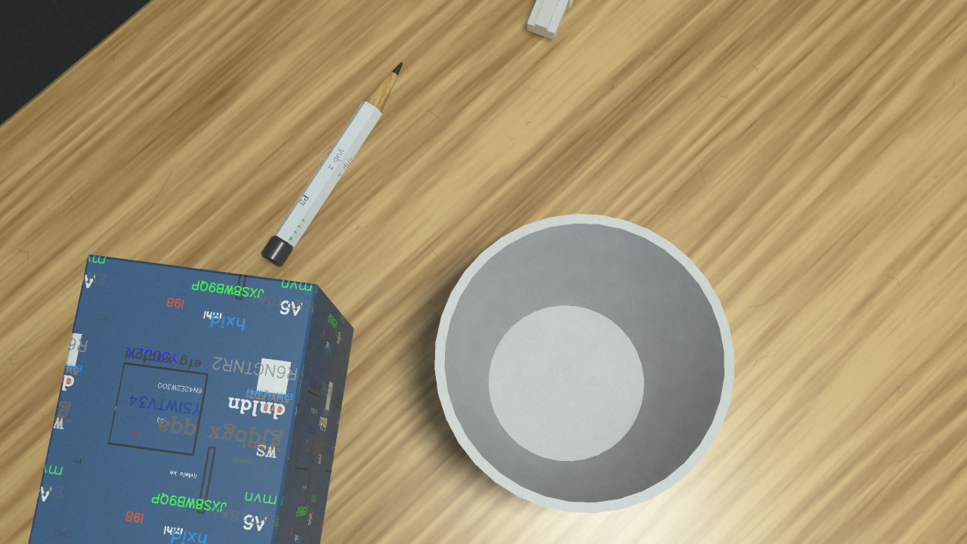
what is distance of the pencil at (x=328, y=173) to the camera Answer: 0.411 m
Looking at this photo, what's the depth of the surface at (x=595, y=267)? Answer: 0.368 m
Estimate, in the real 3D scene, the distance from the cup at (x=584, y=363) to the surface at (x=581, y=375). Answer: 0.005 m
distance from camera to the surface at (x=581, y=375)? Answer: 0.401 m
